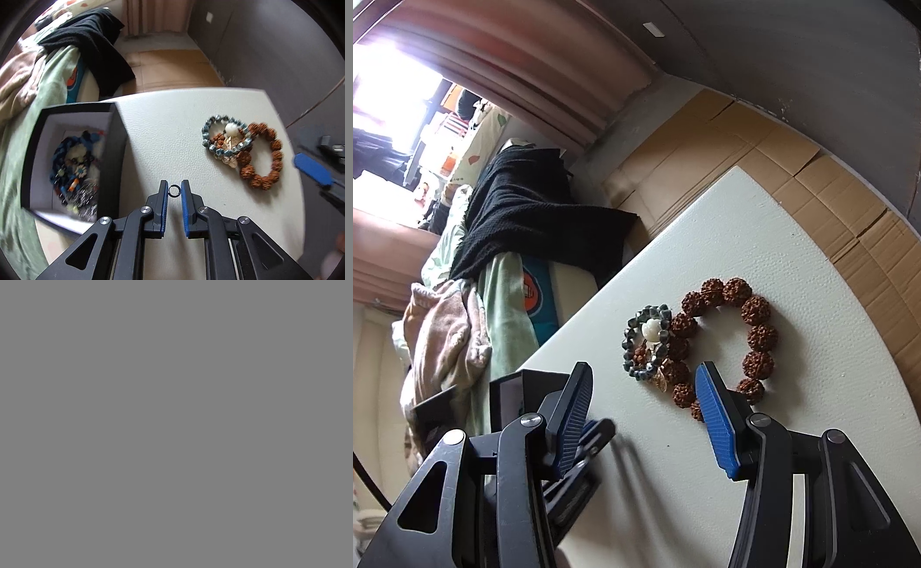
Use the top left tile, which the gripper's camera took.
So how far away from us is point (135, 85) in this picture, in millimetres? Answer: Approximately 726 millimetres
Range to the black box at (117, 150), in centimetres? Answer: Approximately 11.7 centimetres
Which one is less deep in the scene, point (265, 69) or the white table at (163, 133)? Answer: The white table at (163, 133)
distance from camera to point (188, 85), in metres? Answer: Approximately 0.761 metres
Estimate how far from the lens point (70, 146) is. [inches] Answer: Approximately 4.8 inches
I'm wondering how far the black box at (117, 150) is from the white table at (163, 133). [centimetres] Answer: Approximately 6.0 centimetres
